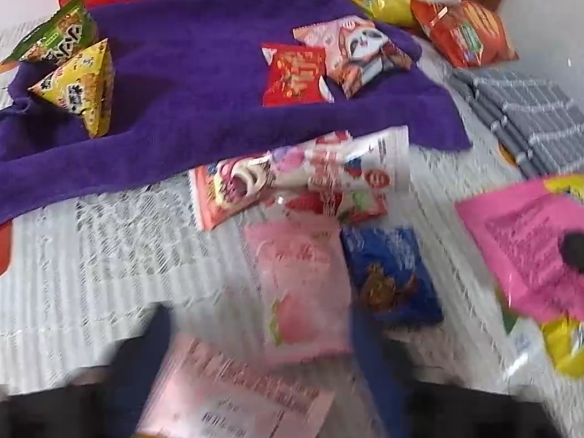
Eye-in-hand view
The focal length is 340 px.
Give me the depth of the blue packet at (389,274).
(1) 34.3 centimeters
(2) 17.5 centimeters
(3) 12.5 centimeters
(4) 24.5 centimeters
2
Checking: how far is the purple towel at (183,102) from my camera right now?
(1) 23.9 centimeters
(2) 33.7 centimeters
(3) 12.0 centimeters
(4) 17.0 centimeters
1
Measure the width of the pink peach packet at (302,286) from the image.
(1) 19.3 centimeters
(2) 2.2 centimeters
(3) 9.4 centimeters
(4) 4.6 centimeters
4
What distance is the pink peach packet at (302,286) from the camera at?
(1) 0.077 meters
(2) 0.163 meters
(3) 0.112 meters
2
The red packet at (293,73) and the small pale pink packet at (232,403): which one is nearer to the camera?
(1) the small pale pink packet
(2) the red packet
1
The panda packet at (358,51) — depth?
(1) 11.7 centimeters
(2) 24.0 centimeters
2
